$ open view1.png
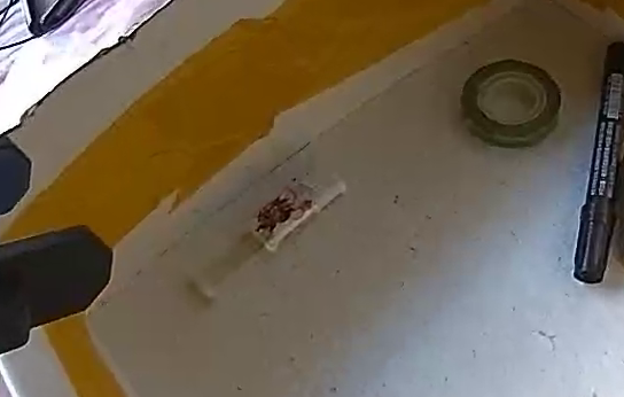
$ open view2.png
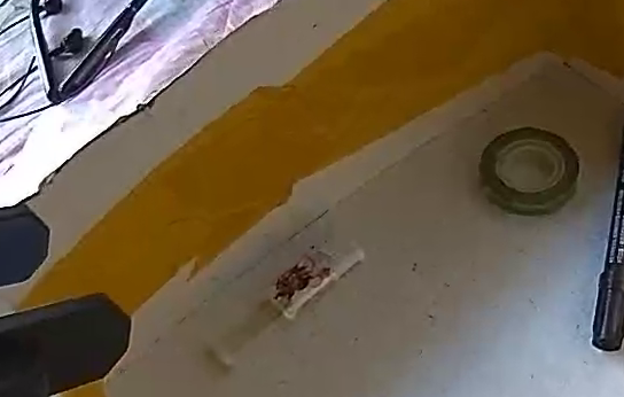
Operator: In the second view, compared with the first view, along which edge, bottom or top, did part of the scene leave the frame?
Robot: bottom
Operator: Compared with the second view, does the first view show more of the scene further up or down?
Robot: down
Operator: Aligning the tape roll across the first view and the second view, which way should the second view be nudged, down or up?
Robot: up
